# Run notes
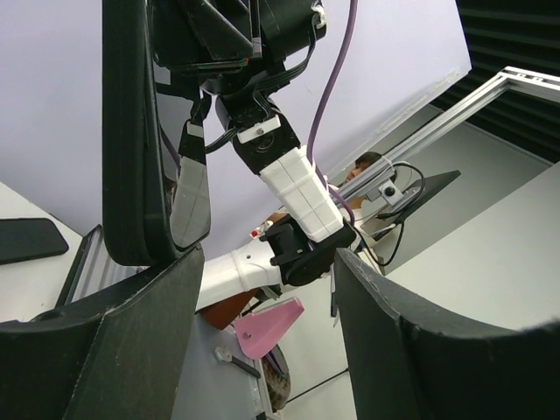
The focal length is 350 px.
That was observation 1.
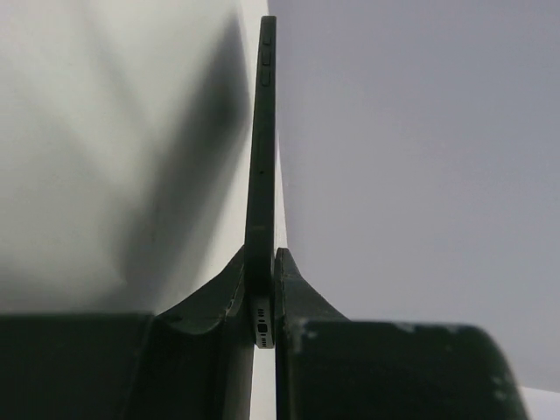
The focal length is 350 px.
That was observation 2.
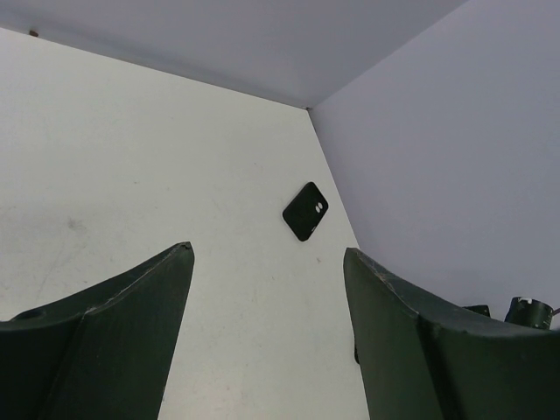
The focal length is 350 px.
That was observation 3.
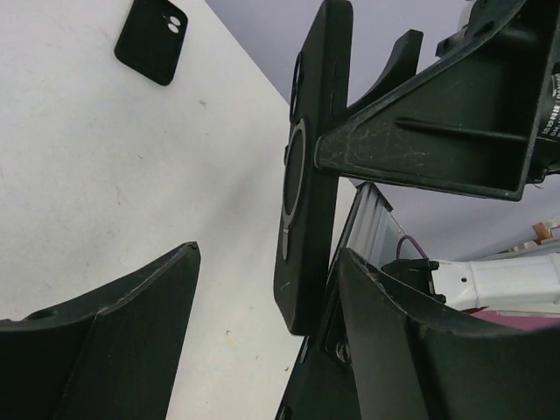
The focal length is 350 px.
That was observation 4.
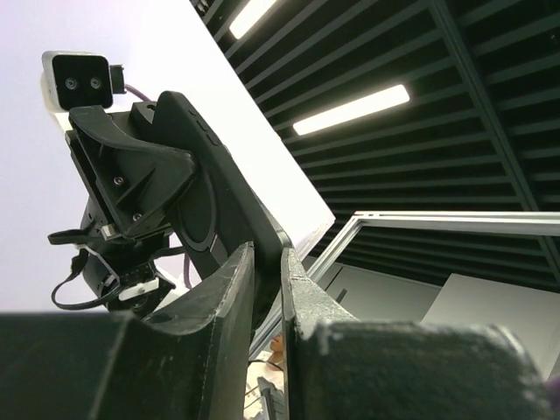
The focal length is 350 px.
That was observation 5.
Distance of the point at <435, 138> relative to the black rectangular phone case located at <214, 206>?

The distance is about 2676 millimetres.

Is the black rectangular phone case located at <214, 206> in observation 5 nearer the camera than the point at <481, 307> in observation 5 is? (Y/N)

Y

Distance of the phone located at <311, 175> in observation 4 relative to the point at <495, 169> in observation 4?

Straight line: 75 millimetres.

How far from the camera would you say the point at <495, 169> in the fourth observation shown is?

138 millimetres.

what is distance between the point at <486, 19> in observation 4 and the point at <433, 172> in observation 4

Around 64 millimetres, point to point.

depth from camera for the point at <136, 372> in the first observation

I'd say 86 millimetres.

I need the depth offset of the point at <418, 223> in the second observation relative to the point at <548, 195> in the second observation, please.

The point at <418, 223> in the second observation is 74 millimetres farther back.

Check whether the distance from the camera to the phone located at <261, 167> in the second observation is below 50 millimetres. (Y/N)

N

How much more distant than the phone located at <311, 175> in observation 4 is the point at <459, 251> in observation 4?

Just about 655 millimetres.

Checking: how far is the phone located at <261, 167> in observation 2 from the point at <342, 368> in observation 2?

87 millimetres or so.

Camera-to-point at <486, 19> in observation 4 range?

Roughly 135 millimetres.

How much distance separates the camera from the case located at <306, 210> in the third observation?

Roughly 721 millimetres.

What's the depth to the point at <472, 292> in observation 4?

About 422 millimetres.

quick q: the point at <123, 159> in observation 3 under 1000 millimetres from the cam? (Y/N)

Y

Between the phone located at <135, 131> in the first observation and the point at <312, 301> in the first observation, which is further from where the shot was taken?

The point at <312, 301> in the first observation, by depth.

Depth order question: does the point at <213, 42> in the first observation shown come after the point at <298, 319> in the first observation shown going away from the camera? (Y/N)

N

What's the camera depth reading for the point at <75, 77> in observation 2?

Maybe 77 millimetres.

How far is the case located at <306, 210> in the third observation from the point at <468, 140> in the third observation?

Just about 371 millimetres.

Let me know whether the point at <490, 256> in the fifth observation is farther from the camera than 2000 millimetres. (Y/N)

Y

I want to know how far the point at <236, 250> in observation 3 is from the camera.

It's 550 millimetres away.

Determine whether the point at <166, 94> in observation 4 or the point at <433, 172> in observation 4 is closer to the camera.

That would be the point at <433, 172> in observation 4.

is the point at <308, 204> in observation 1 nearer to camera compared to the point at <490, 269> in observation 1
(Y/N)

Y

